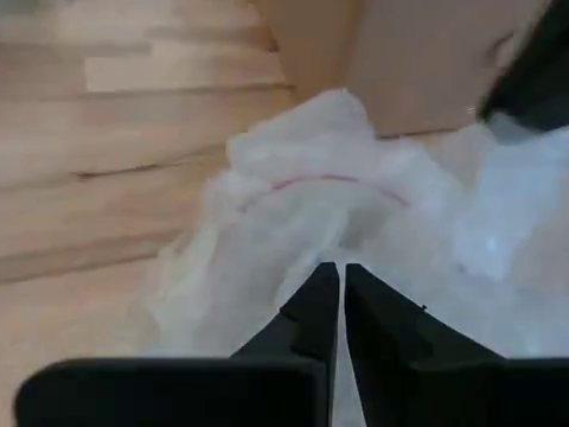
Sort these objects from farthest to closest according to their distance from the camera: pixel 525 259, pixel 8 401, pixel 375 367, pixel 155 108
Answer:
pixel 155 108 > pixel 525 259 > pixel 8 401 > pixel 375 367

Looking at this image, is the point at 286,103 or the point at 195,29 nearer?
the point at 286,103

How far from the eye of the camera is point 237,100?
31.8 cm

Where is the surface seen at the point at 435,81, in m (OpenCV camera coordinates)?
(0.109, -0.095, 0.269)

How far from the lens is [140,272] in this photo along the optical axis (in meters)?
0.223

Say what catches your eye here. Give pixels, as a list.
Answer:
- bubble wrap (334, 254)

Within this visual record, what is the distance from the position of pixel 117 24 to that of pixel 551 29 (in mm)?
362

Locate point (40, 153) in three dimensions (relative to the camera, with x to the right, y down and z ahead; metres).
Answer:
(-0.159, -0.039, 0.261)

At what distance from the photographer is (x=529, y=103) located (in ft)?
0.296

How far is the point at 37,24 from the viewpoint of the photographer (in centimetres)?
33.5

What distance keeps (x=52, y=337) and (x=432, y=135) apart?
0.996ft

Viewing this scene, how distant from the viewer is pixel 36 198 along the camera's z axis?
24.1 centimetres

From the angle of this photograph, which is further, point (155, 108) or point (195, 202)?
point (155, 108)

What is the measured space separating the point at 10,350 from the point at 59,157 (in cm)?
12.5

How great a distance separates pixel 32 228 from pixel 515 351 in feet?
0.965

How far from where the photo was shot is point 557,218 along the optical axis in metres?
0.292

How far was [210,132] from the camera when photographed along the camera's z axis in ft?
0.963

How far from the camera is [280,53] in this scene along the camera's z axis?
35.0cm
